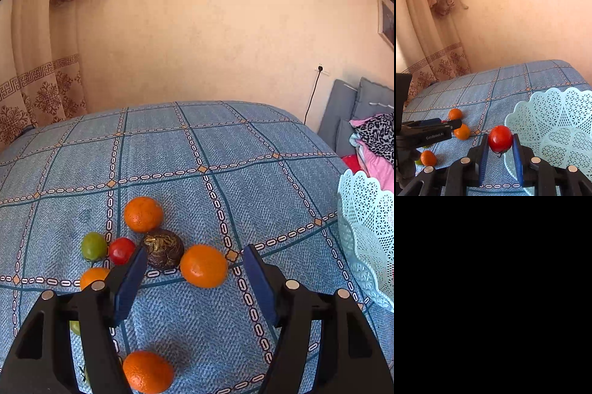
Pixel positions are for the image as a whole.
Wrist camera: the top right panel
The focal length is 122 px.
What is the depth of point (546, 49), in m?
1.00
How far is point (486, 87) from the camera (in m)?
0.44
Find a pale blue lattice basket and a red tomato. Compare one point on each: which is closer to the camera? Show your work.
Pale blue lattice basket: at (569, 135), depth ≈ 19.3 cm
Red tomato: at (500, 139), depth ≈ 10.9 cm
Compare the depths: 10.9 < 19.3
Answer: red tomato
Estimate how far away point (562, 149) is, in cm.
17.6
